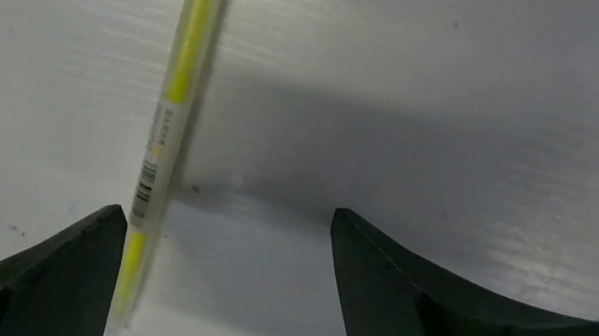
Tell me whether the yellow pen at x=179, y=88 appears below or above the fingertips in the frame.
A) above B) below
A
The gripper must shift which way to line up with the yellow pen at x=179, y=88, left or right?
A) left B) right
A
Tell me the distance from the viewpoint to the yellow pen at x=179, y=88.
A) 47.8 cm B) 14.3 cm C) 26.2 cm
B
